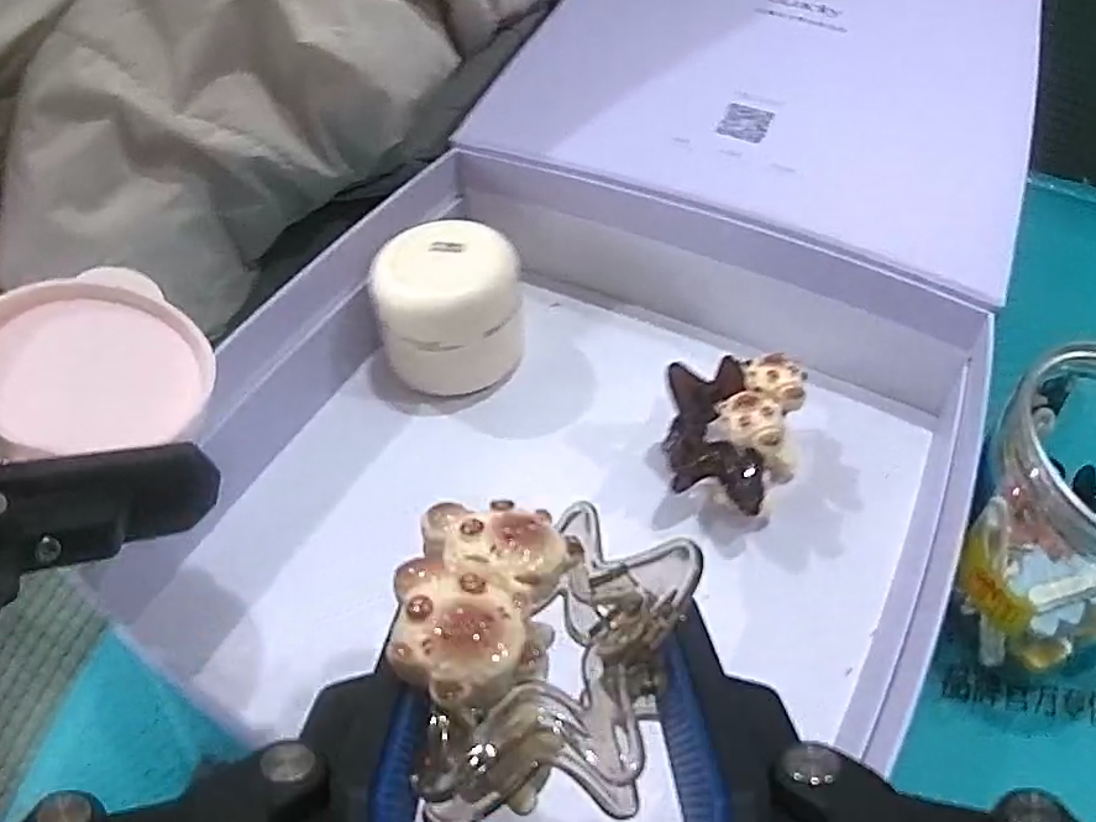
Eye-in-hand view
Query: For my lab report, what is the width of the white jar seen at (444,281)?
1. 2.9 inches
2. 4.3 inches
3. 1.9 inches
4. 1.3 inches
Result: 3. 1.9 inches
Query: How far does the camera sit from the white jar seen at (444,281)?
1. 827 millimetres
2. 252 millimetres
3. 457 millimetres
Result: 2. 252 millimetres
